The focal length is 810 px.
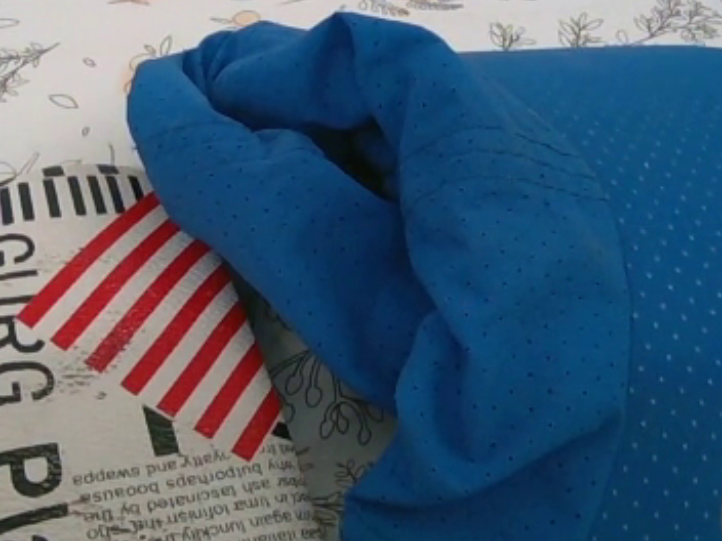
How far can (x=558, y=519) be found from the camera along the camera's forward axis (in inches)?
5.43

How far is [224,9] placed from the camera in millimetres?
256

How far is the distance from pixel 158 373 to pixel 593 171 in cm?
9.1

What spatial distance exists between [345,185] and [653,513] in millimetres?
79

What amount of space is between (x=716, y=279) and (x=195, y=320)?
0.327 ft

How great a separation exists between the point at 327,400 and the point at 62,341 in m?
0.058

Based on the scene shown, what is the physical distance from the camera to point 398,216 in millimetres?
162

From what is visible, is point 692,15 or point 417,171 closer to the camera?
point 417,171

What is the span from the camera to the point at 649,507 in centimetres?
14.4

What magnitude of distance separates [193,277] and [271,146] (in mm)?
32

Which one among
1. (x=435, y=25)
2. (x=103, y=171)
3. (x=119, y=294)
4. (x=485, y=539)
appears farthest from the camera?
(x=435, y=25)

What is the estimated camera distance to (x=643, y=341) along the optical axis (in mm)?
147

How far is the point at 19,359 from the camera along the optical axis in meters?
0.145

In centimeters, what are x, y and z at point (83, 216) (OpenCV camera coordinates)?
(-5.9, -1.2, 16.8)

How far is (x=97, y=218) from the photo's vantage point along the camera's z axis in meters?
0.168

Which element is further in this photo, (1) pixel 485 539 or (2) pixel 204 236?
(2) pixel 204 236

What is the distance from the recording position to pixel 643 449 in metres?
0.144

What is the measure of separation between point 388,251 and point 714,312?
0.061 m

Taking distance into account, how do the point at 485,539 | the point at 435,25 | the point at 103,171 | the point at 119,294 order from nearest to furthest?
the point at 485,539 < the point at 119,294 < the point at 103,171 < the point at 435,25

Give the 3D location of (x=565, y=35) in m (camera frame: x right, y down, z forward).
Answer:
(0.065, -0.076, 0.257)

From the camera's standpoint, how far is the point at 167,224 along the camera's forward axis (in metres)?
0.175

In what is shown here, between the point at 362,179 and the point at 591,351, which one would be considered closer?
the point at 591,351

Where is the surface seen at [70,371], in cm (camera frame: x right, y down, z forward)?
(-5.3, 1.8, 14.6)
